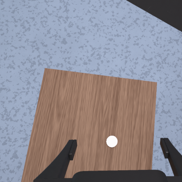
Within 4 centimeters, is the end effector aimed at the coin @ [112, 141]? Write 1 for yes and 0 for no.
0
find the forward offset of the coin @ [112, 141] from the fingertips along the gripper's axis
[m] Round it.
0.12 meters
